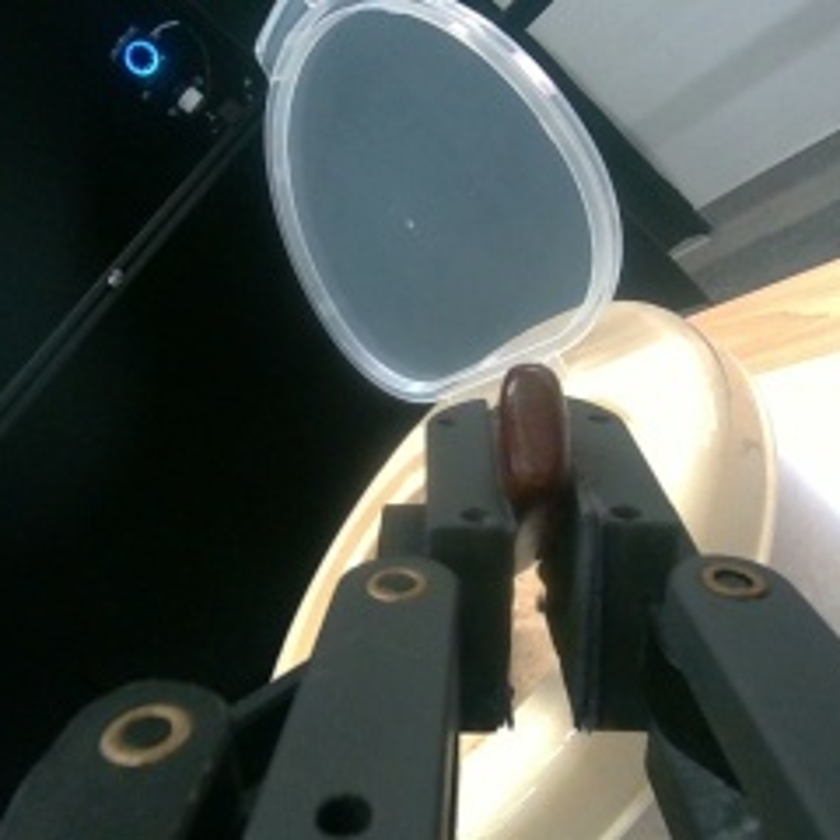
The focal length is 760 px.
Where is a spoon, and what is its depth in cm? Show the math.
Pixel: (533, 428)
Edge pixels: (532, 365), (532, 509)
Size in pixels = 509 - 365 = 144 px
Actual size: about 1.9 cm
Distance = focal length * actual size / size in pixels = 760 * 1.9 / 144 = 10.0 cm
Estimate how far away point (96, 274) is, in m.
1.238
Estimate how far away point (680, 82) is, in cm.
188.9
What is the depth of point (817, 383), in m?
0.380
